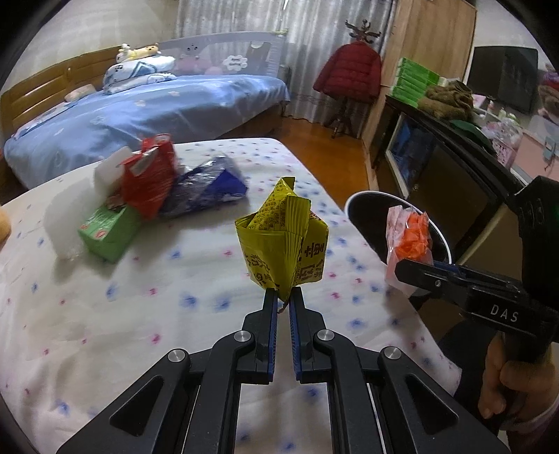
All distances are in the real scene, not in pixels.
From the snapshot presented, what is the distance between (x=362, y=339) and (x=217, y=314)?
11.6 centimetres

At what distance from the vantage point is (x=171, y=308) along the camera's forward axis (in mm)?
148

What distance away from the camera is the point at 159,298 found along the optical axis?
5.98 inches

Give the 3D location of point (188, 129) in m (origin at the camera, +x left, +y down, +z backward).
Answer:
(0.308, -0.366, -0.596)

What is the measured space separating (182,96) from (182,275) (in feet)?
2.27

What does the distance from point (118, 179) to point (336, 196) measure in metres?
1.12

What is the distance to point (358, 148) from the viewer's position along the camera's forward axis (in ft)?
6.15

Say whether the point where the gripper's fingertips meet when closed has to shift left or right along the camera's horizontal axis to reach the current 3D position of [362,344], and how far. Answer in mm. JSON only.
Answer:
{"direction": "right", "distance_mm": 63}

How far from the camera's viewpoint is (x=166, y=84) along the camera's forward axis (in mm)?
897

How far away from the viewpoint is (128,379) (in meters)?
0.10

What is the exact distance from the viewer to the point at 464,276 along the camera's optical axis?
0.10 meters

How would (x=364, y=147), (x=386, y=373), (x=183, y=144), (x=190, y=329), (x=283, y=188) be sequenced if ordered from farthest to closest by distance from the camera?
(x=364, y=147)
(x=183, y=144)
(x=190, y=329)
(x=283, y=188)
(x=386, y=373)

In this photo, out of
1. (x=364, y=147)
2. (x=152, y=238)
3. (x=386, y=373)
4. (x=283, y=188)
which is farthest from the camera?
(x=364, y=147)

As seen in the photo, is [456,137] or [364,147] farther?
[364,147]

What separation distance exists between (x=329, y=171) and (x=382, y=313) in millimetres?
1316

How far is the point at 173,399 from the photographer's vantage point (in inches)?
1.88

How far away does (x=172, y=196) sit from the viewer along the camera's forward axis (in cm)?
20.0

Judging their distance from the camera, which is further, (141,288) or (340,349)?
(141,288)

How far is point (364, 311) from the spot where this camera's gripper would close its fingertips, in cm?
8.8

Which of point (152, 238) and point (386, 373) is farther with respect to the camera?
point (152, 238)

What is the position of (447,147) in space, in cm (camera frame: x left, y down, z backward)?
(-43.2, -25.3, -42.3)

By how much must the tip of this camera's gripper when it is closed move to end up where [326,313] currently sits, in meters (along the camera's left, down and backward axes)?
(-0.035, 0.022, -0.041)

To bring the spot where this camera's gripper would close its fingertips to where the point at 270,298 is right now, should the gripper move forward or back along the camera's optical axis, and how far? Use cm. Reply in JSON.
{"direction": "back", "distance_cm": 2.3}

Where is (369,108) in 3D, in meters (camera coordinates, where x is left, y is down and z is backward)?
(-0.849, -1.335, -1.768)

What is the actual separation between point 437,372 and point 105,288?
12.03 inches

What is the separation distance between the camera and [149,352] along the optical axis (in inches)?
4.75

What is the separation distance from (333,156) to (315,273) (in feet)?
5.40
